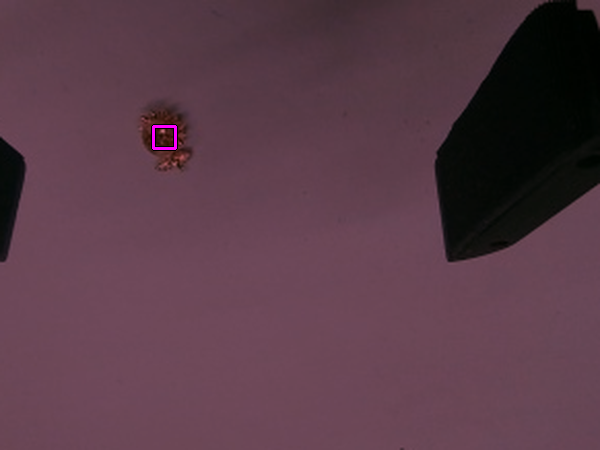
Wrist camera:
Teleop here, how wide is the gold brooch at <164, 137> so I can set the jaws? around 0.014 m
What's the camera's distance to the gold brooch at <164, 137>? around 0.143 m
